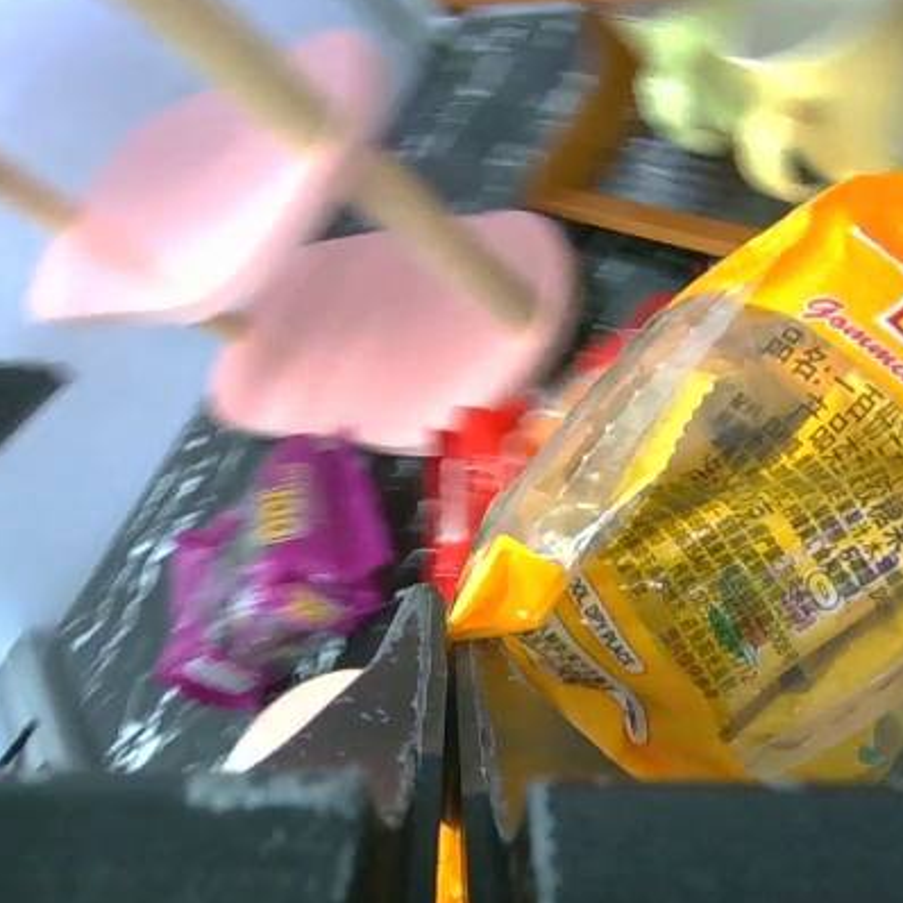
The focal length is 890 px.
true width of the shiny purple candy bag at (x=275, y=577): 18.1 centimetres.
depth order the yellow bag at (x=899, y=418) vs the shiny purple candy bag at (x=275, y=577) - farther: The shiny purple candy bag.
